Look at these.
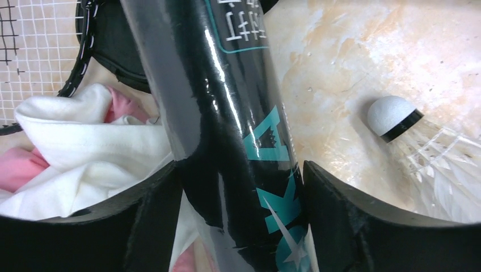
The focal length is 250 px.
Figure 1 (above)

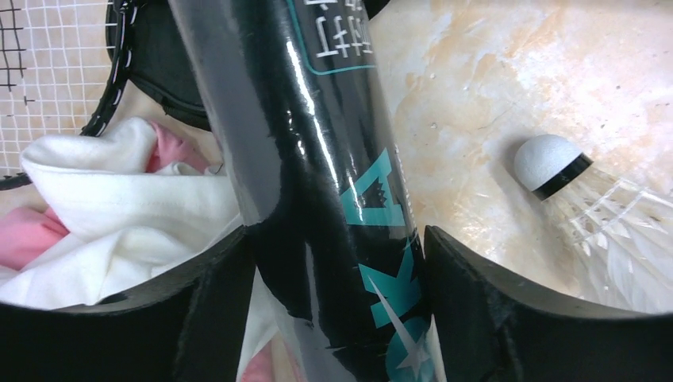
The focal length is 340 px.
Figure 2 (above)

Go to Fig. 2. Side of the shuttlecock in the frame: right.
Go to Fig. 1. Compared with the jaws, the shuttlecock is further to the right in the image.
